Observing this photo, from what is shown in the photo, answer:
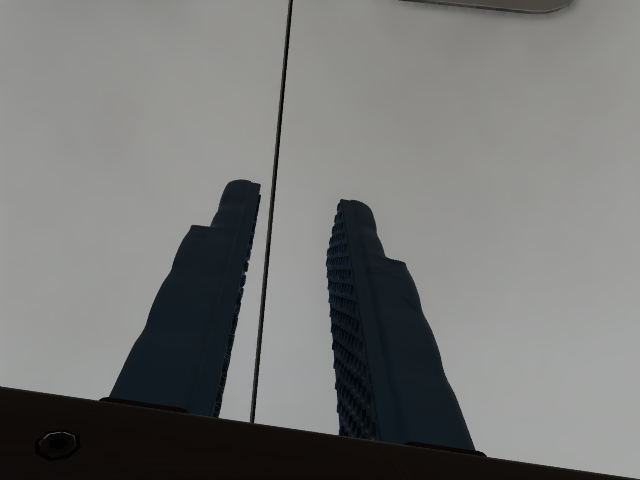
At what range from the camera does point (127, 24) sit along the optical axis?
288 mm

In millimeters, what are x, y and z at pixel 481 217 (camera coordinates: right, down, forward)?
(75, -10, 280)

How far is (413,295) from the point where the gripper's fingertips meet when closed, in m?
0.072

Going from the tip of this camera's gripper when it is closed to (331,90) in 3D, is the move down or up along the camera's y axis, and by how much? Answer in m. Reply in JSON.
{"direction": "up", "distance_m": 0.065}

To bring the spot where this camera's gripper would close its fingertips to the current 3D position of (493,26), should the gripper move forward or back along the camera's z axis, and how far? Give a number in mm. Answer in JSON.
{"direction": "forward", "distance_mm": 92}

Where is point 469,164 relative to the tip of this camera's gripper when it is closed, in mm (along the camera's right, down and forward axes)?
(79, -30, 77)

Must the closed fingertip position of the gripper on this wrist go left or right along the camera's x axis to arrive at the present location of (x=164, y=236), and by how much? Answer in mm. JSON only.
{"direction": "left", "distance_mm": 60}

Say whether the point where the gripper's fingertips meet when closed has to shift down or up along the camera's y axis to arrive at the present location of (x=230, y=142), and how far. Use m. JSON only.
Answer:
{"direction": "up", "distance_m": 0.039}

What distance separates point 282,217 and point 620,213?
15.9cm

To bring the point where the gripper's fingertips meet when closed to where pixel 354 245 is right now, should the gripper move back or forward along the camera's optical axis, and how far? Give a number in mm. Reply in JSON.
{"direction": "back", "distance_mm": 39}

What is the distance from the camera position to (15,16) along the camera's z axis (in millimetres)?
285

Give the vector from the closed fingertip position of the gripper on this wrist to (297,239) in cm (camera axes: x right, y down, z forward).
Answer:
(-0.1, 0.6, 6.4)

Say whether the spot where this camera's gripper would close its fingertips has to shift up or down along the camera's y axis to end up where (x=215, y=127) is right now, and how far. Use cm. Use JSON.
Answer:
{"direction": "up", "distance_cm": 4.6}

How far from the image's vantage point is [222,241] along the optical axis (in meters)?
0.151

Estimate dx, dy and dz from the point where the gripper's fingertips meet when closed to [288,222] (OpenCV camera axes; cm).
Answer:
(-0.5, -0.2, 6.6)

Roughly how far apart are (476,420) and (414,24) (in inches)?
7.43

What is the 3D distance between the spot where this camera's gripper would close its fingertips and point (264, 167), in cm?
7.7

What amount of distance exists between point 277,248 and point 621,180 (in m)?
0.166

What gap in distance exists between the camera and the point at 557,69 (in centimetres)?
29.8

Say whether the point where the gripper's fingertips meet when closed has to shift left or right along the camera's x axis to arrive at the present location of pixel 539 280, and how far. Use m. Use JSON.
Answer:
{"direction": "right", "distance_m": 0.109}
